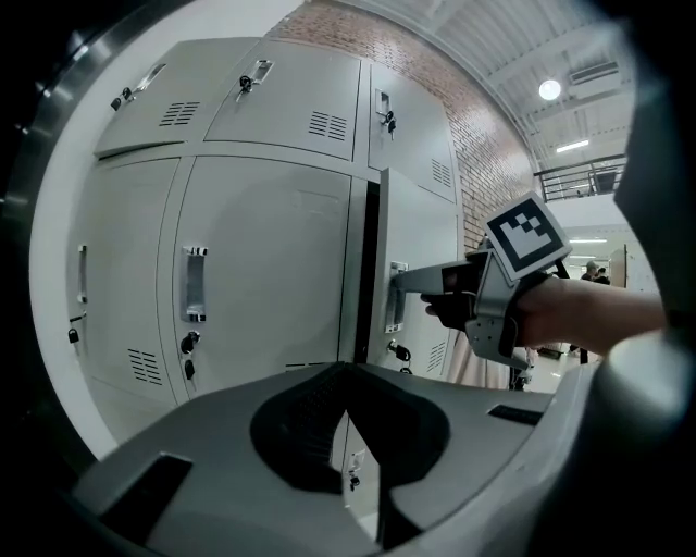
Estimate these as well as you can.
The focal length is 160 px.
Verify: the surface at 422,318 has smaller depth from the camera than the surface at 246,214. Return JSON. -> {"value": false}
Estimate the distance between the camera and the surface at 491,279. I need it in centimetres. Return JSON. -> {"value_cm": 12.9}
Depth reading at the surface at 339,164 in centimetres? Return JSON. -> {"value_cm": 24.3}
